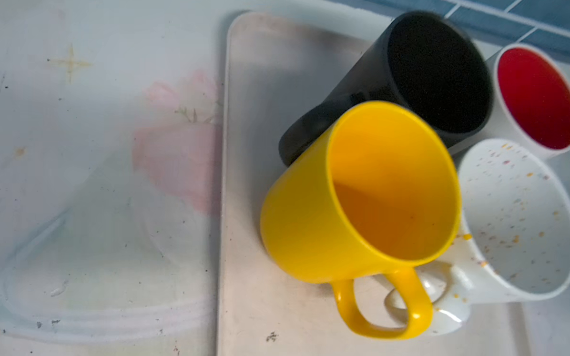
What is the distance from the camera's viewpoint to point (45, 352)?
6.26 inches

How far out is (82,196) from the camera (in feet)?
0.658

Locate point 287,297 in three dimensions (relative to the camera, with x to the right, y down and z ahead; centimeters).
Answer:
(0.0, 8.3, 23.1)

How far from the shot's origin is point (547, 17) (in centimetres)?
49.2

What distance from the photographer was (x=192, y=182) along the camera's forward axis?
0.236m

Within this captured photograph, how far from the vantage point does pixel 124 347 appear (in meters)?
0.177

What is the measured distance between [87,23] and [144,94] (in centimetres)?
7.1

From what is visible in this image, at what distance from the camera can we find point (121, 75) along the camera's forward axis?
0.807 ft

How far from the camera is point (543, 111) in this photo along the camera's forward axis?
310 millimetres

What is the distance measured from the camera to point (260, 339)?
0.212 m

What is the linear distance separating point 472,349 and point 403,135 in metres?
0.196

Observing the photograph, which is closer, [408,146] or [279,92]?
[408,146]

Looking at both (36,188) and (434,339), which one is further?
(434,339)

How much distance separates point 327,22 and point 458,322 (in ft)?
0.939

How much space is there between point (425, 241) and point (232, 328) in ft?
0.421

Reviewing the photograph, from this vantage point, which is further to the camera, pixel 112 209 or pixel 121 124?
pixel 121 124

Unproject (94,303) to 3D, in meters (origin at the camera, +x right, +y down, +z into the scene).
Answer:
(-0.122, 0.074, 0.179)

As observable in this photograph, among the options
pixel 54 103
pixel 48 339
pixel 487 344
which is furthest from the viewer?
pixel 487 344

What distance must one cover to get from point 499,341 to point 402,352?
0.336 ft

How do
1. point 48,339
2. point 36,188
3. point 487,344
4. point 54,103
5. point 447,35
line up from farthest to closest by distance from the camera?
point 487,344, point 447,35, point 54,103, point 36,188, point 48,339

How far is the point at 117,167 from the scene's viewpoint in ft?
0.714

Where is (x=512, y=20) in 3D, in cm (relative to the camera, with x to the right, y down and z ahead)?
(27.2, -17.5, 48.8)

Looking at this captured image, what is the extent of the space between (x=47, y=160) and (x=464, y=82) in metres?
0.287
